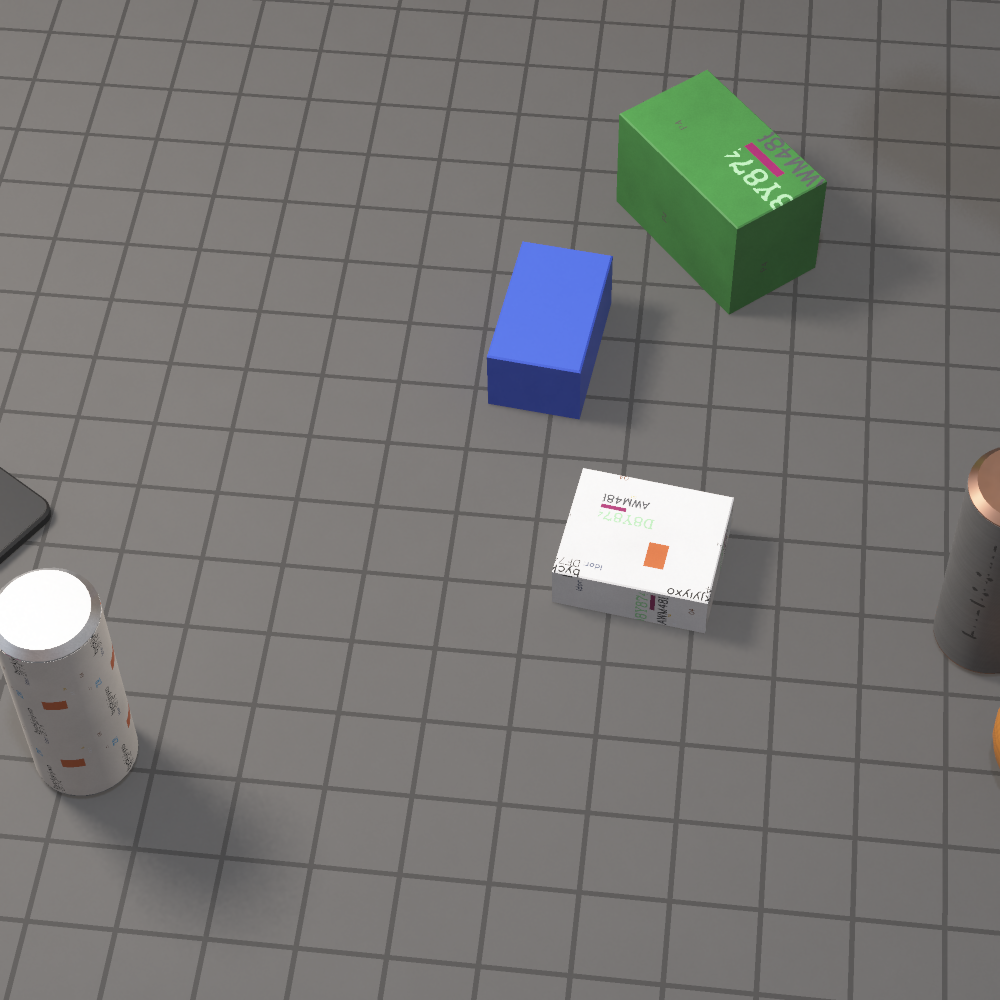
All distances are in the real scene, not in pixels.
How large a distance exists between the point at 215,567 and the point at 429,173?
0.314 metres

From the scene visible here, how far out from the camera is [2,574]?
127.4cm

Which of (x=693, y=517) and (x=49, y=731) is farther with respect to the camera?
(x=693, y=517)

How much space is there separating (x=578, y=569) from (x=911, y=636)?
180 millimetres

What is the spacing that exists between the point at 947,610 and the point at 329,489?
1.131ft

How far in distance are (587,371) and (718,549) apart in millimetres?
147

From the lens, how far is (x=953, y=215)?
1.421 metres

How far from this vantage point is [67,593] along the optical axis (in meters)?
1.104

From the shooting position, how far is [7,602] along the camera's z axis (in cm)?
110.1

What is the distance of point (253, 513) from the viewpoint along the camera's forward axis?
4.252 ft

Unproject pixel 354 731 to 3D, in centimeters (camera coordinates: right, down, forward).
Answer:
(-7.5, 11.9, 121.2)

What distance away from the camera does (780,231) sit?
1.345 metres

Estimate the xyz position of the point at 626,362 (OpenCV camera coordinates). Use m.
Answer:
(0.073, -0.079, 1.356)

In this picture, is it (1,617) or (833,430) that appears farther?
(833,430)

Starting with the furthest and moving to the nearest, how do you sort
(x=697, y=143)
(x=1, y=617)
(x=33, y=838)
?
1. (x=697, y=143)
2. (x=33, y=838)
3. (x=1, y=617)

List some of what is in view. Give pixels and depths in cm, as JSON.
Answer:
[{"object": "block", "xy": [549, 330], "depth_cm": 131.5}]

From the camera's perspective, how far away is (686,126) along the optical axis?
1365 millimetres

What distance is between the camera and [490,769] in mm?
1198
